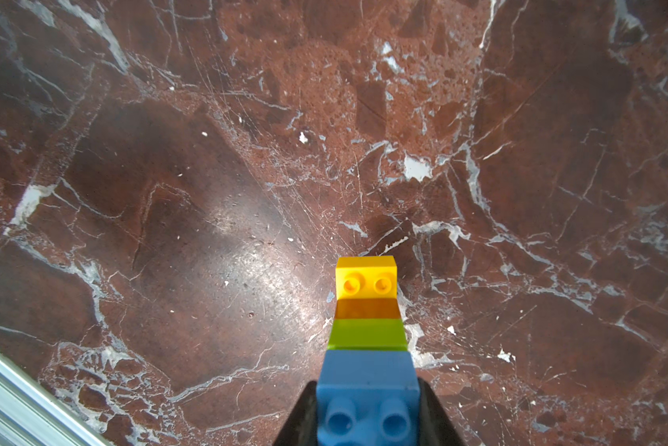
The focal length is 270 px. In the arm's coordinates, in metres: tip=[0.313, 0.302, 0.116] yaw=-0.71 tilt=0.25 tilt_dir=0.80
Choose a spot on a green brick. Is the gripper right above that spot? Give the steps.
Green brick: at (356, 334)
Where the gripper would land: (367, 392)
Offset right in the picture ≈ -0.005 m
Offset up in the picture ≈ 0.009 m
Picture right, in the arm's axes = (cos(yaw), sin(yaw)) = (cos(-0.71), sin(-0.71)) = (0.758, -0.652)
Picture up, in the arm's axes = (-sin(yaw), cos(yaw)) = (0.652, 0.758)
Move = offset right × picture right + offset up × picture up = -0.005 × (0.758, -0.652) + 0.009 × (0.652, 0.758) = (0.002, 0.010) m
Goal = tip + move = (0.313, 0.302) + (0.002, 0.010) = (0.315, 0.312) m
Length of the move = √(0.002² + 0.010²) = 0.010 m
Lined up (within 0.02 m)? 0.010 < 0.02, so yes
